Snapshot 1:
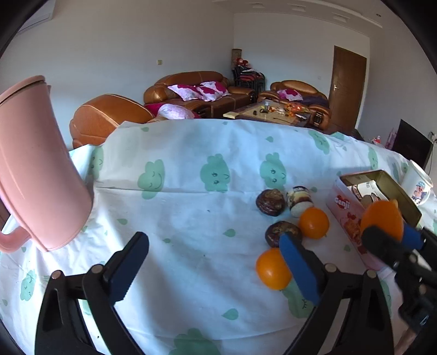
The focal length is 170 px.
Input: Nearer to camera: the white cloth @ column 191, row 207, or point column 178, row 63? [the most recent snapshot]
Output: white cloth @ column 191, row 207
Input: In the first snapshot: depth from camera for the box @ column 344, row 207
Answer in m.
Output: 0.18
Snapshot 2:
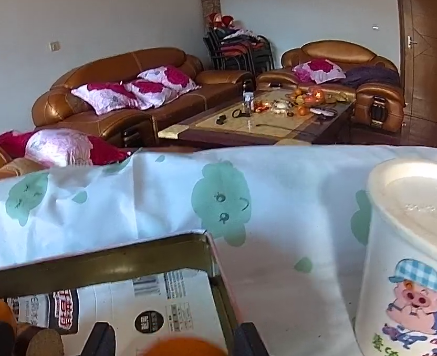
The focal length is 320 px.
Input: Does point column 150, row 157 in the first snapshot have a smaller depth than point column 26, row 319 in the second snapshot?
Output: No.
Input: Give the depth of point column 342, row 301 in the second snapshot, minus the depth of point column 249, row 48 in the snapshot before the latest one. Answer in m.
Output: -2.95
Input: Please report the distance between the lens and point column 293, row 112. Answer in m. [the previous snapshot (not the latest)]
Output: 1.76
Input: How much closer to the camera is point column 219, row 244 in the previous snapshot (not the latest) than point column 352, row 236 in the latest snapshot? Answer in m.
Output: 0.05
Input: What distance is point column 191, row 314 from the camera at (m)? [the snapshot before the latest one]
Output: 0.11
